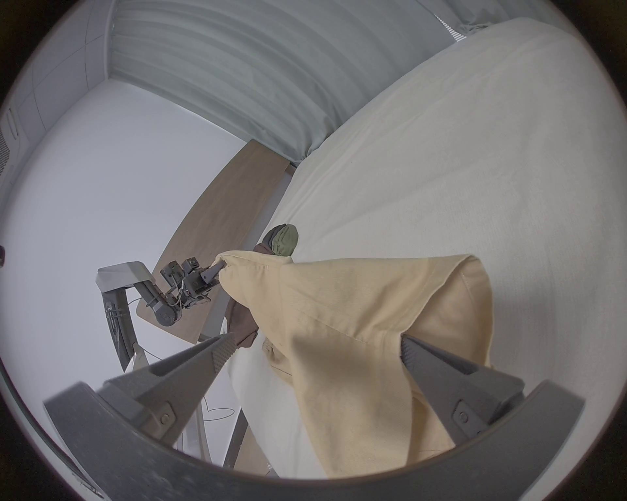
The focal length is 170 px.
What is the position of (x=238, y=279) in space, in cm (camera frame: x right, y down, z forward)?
(-14.3, 5.5, 30.3)

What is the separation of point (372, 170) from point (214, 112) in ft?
4.797

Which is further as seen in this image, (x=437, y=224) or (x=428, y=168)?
(x=428, y=168)

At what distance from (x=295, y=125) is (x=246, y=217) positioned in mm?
763

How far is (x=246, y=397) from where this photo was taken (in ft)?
1.014

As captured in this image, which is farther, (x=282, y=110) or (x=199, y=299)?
(x=282, y=110)

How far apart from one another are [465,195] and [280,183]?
132.9cm

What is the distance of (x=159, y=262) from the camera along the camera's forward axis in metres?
0.745

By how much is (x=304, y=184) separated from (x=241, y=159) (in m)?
0.699

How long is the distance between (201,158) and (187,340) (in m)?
1.228

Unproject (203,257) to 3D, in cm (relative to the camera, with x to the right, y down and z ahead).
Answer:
(-63.9, 3.9, 87.9)

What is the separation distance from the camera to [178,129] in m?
0.940

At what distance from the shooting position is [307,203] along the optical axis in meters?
0.618

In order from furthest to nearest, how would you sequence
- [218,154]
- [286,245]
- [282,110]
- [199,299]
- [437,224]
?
1. [218,154]
2. [282,110]
3. [286,245]
4. [199,299]
5. [437,224]

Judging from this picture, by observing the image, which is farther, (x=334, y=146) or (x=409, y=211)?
(x=334, y=146)

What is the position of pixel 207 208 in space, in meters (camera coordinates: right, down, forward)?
(-0.666, -0.265, 0.946)

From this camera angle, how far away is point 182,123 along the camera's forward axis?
0.961 meters

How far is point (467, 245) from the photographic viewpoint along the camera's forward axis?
0.422ft

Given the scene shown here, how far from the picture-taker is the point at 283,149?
1.258 metres

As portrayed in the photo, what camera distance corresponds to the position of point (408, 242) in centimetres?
19.4

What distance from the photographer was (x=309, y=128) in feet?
3.473

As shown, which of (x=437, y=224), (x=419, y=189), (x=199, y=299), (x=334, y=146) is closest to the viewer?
(x=437, y=224)

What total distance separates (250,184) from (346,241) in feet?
3.537
